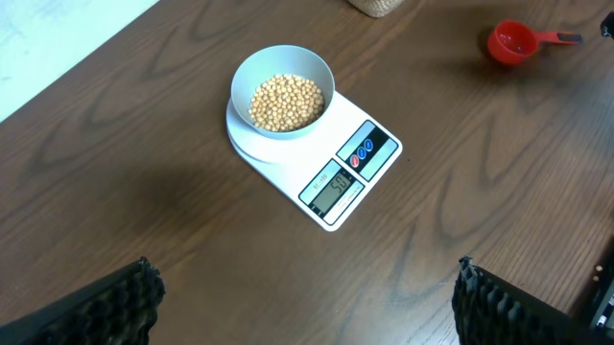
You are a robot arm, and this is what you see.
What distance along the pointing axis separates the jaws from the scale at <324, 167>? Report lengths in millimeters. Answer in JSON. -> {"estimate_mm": 289}
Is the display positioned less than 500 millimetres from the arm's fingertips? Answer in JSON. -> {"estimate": true}
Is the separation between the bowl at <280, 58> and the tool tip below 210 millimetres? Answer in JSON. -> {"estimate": false}
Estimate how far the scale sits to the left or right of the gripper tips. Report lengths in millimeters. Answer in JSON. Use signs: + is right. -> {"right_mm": 20}
